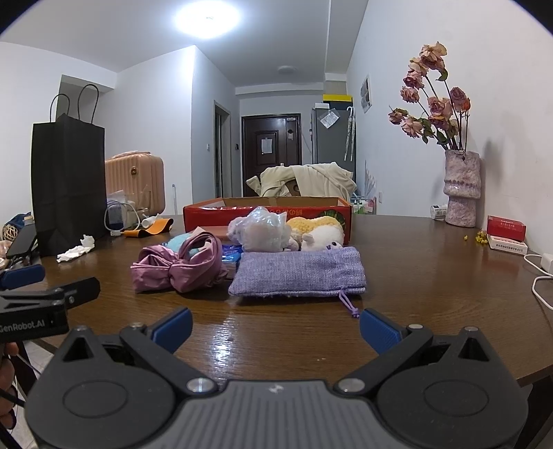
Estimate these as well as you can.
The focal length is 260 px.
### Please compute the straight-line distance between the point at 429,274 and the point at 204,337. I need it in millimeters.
295 millimetres.

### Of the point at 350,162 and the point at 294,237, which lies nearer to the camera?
The point at 294,237.

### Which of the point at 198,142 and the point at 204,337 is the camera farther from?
The point at 198,142.

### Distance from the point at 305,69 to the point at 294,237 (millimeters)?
4201 millimetres.

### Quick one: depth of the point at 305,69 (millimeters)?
3405 millimetres.

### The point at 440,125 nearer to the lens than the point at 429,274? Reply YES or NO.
NO.

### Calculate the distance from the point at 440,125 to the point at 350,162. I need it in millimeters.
2602 millimetres.

